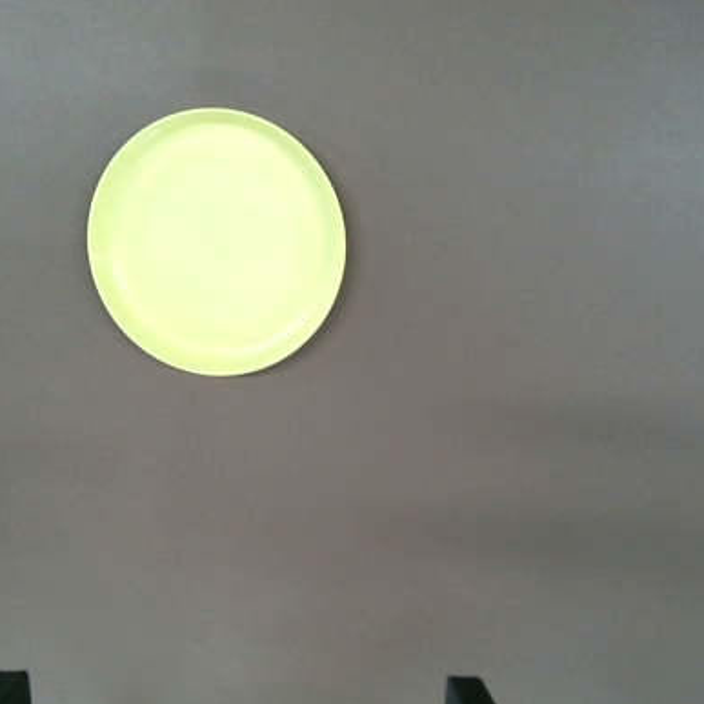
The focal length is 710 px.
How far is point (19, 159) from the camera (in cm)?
50.7
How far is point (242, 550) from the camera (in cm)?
59.2
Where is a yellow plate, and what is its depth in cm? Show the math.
Position in the image: (217, 224)
Edges: (216, 110), (216, 373)
Size in pixels = 373 − 110 = 263 px
True size ≈ 18.4 cm
Distance from the camera = focal length × true size ÷ size in pixels = 710 × 18.4 ÷ 263 = 49.7 cm
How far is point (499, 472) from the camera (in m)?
0.556
